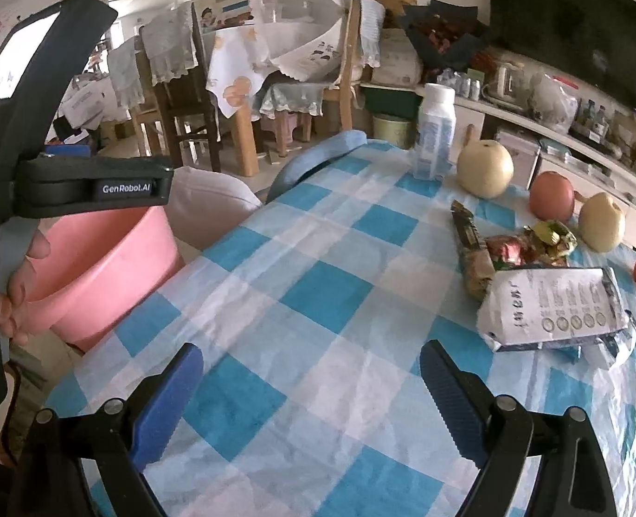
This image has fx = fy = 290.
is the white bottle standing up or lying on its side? it's standing upright.
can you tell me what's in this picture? a robot gripper's dark jaws reach over a table with a blue and white checked cover, with fruit, a white bottle and some packets on it, in a cluttered room with chairs and a pink tub.
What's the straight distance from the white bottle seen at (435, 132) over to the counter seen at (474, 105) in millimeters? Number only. 990
